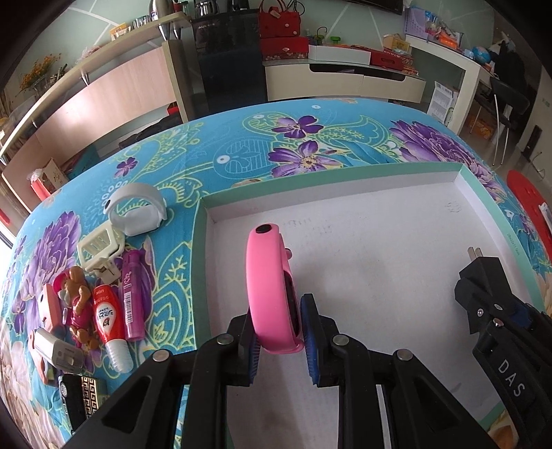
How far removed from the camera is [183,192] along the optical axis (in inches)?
7.83

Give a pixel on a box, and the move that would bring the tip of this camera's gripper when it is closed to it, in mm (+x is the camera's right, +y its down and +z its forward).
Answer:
[198,276], offset (-50, -14, -7)

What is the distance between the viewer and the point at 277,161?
0.21 m

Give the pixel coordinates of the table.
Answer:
(214,138)

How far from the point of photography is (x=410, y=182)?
180mm

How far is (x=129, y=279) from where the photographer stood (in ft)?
0.47

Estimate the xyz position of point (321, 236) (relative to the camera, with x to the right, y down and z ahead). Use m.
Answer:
(0.031, -0.005, 0.159)

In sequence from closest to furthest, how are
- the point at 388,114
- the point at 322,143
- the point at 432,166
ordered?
the point at 432,166 → the point at 322,143 → the point at 388,114

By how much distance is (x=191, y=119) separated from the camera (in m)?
0.83

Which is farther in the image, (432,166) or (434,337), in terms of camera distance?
(432,166)

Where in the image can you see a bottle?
(110, 321)

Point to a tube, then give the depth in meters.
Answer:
(132, 293), 0.136 meters

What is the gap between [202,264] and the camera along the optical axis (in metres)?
0.13

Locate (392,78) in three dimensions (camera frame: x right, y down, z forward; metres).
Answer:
(0.806, -1.183, 1.006)

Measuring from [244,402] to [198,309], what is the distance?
0.06m

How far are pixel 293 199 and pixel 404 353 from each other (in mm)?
139

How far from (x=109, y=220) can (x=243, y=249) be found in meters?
0.13

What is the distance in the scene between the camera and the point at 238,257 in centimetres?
15.5

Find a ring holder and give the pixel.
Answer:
(137, 214)

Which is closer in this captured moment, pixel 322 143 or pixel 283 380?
pixel 283 380

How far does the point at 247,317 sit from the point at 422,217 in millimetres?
174

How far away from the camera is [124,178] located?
0.713ft
